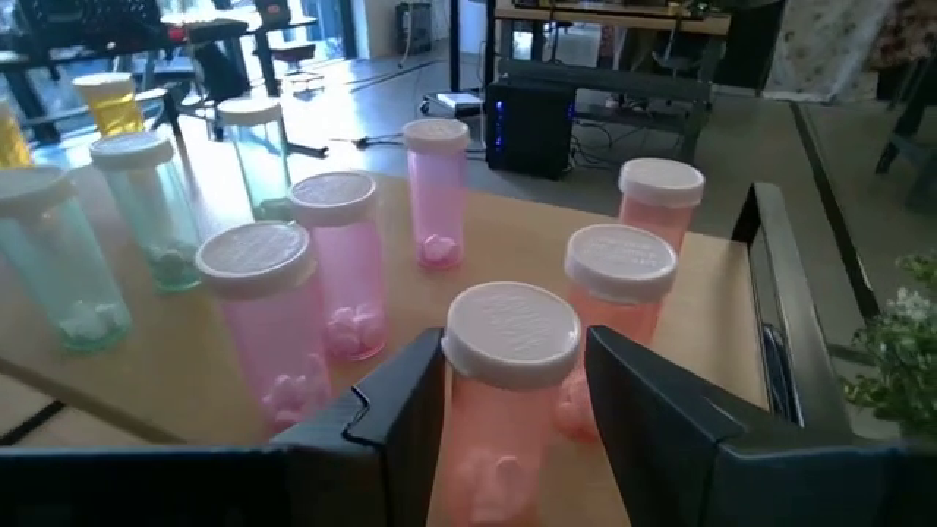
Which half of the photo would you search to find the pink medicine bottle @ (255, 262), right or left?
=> left
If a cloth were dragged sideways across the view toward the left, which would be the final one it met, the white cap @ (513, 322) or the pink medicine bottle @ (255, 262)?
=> the pink medicine bottle
